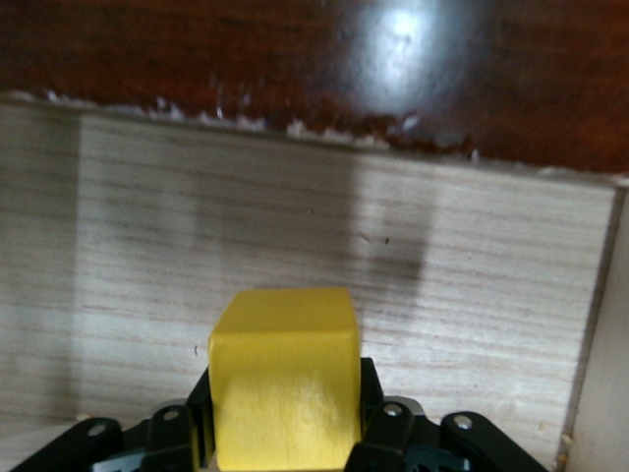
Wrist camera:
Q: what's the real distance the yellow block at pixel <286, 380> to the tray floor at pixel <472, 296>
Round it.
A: 10 centimetres or so.
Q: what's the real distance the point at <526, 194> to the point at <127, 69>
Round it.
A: 16 centimetres or so.
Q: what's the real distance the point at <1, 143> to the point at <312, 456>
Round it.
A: 18 centimetres or so.
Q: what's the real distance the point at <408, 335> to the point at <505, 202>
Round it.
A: 7 centimetres or so.
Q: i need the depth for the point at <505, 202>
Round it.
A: 17 centimetres, roughly.
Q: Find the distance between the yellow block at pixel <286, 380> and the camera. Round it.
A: About 12 centimetres from the camera.
